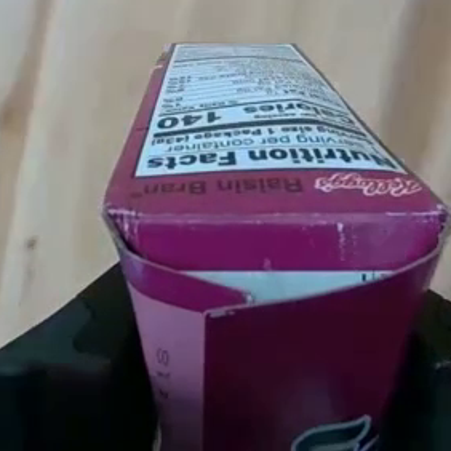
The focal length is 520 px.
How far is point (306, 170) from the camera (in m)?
0.062
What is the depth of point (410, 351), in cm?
6.6
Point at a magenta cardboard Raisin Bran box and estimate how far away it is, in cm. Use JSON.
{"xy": [280, 226], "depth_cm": 5.3}
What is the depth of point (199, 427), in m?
0.064
